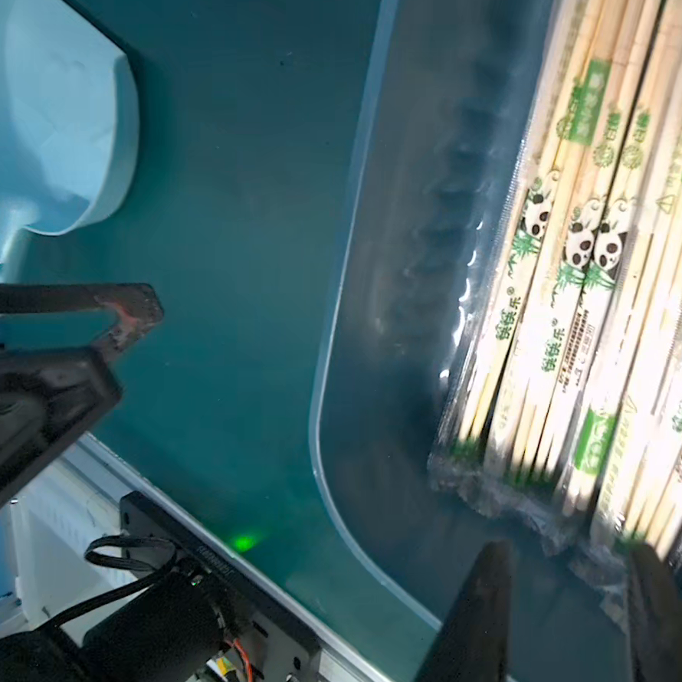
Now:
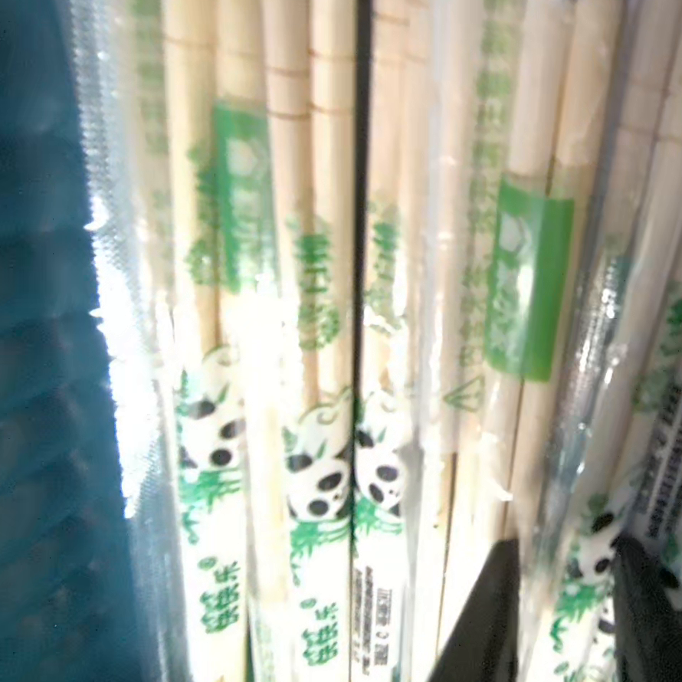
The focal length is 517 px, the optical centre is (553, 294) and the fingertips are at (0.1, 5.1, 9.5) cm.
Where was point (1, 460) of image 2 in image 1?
[427, 214]
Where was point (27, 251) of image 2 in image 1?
[487, 120]
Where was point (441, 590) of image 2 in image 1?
[626, 324]
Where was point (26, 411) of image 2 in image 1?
[450, 196]
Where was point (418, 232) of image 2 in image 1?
[660, 119]
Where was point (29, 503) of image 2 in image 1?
[429, 247]
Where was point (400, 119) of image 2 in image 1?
[659, 70]
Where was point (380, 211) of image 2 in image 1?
[643, 109]
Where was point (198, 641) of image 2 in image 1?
[488, 341]
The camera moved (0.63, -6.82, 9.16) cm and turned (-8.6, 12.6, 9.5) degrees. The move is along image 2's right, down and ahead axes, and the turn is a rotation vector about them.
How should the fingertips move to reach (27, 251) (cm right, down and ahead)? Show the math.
In image 1: (487, 120)
Lens distortion: small
Without the rotation = (487, 120) rotated by (8.6, -12.6, -9.5) degrees = (318, 39)
Shift in x = 318 - 27 = 291 px
Pixels from centre = 318 - 553 = -235 px
Depth = (focal length * move right - pixels from centre * move ahead) / shift = (517 * 0.63 - (-235) * 9.16) / 291 = (325.71 - (-2152.6)) / 291 = 2478.31 / 291 = 8.5 cm
Right of the camera = (x - centre x) * depth / focal length = (27 - 553) * 8.5 / 517 = -8.6 cm
Down from the camera = (y - centre y) * depth / focal length = (251 - 294) * 8.5 / 517 = -0.7 cm
Offset = (right, down, depth) - fingertips = (-8.6, -0.7, 8.5) - (0.1, 5.1, 9.5) = (-8.7, -5.8, -1.0) cm
Is that point where the fingertips would close? no
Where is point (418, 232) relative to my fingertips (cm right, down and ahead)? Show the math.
In image 1: (660, 119)
Lens distortion: small, but non-square pixels can throw off triangulation
Estimated depth ≈ 8.1 cm
Right of the camera = (x - centre x) * depth / focal length = (418 - 553) * 8.1 / 517 = -2.1 cm
Down from the camera = (y - centre y) * depth / focal length = (232 - 294) * 8.1 / 517 = -1.0 cm
Offset = (right, down, depth) - fingertips = (-2.1, -1.0, 8.1) - (0.1, 5.1, 9.5) = (-2.2, -6.1, -1.4) cm
Is that point where the fingertips would close? no
